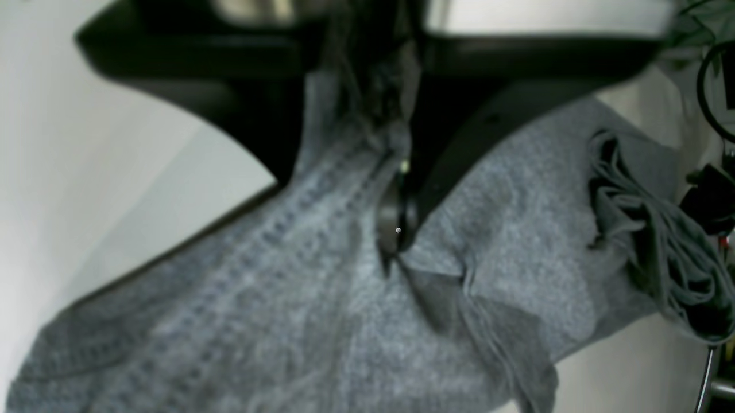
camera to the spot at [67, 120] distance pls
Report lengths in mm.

about 77 mm

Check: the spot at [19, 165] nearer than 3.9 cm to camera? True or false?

false

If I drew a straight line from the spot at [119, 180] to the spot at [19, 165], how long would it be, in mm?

about 20 mm

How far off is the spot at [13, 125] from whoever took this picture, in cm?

about 7.0 cm

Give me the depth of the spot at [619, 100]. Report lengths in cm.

about 26.9 cm

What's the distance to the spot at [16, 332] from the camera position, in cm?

about 7.1 cm

